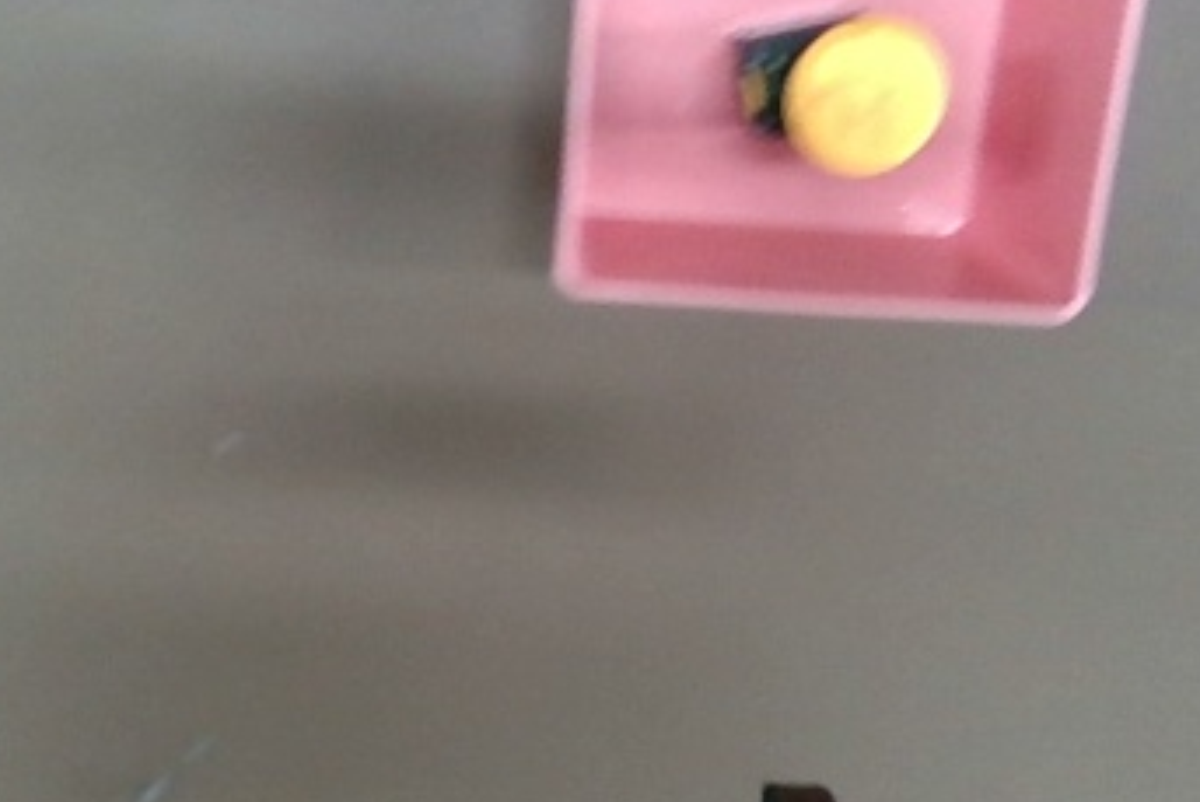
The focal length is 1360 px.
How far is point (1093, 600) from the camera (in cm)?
46.6
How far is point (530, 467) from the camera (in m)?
0.448
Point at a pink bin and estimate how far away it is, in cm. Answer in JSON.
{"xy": [690, 211], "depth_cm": 42.8}
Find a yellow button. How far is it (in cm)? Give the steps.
Position in the image: (862, 99)
Edge pixels: (807, 156), (928, 35)
Apparent size = √((928 - 807)² + (156 - 35)²) = 171 px
True size ≈ 4.2 cm
Depth = focal length · true size / apparent size = 1360 · 4.2 / 171 = 33.4 cm
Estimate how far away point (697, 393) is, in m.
0.443
